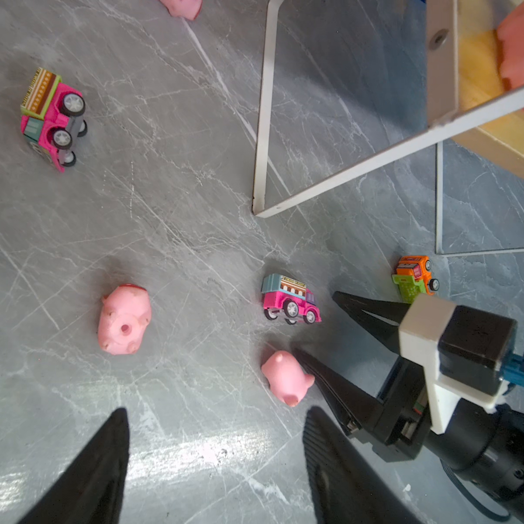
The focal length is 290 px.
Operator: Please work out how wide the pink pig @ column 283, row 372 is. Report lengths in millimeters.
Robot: Approximately 41 mm.
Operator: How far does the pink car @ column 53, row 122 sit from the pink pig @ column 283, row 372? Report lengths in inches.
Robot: Close to 9.2 in.
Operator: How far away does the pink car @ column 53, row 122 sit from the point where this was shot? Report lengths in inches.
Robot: 7.1 in.
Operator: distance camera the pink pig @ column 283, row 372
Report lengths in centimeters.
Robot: The camera is 24.1 cm from the pink pig @ column 283, row 372.
